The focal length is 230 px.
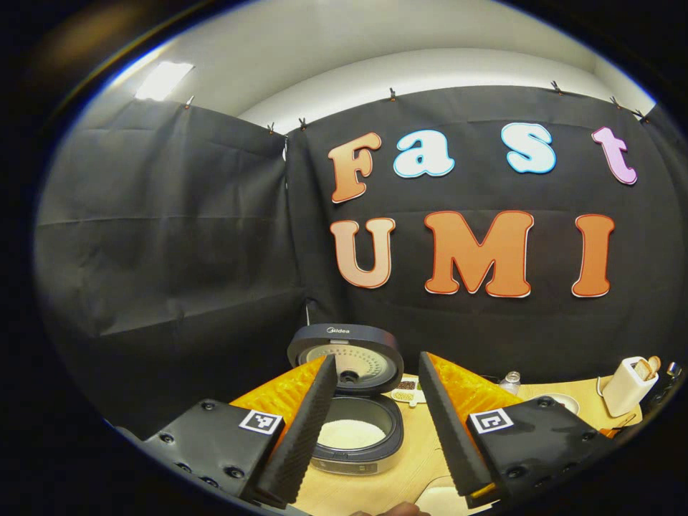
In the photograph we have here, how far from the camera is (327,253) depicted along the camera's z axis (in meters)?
1.178

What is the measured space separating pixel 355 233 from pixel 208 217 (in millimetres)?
630

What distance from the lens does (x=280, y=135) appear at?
1.226m

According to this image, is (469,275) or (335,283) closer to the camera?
(469,275)

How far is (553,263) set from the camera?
1.484 ft

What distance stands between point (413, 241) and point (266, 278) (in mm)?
678

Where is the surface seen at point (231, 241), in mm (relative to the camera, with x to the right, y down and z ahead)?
(-479, -76, 886)

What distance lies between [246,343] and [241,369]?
0.447 ft

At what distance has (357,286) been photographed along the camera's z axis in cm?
101.4

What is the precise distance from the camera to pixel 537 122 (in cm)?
42.9

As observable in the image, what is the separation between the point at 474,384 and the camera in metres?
0.087

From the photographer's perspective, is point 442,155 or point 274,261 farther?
point 274,261

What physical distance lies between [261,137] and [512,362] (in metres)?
1.655

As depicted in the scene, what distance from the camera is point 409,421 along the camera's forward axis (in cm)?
49.5

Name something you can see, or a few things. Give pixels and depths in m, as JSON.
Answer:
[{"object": "open rice cooker", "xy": [354, 412], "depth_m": 0.453}]

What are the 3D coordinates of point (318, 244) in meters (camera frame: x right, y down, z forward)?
(-0.135, -0.078, 1.197)

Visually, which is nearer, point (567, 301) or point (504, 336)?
point (567, 301)

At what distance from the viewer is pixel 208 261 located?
0.777m
